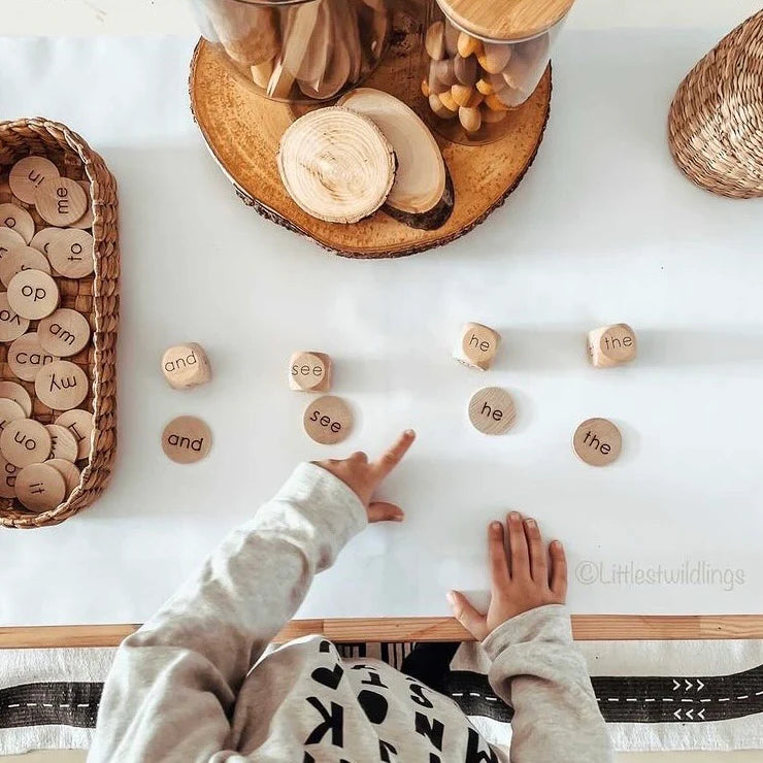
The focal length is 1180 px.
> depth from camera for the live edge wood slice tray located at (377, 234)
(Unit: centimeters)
100.1
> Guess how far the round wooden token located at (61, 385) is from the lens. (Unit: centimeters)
104.9
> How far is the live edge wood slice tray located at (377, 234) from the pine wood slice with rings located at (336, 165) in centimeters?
7.5
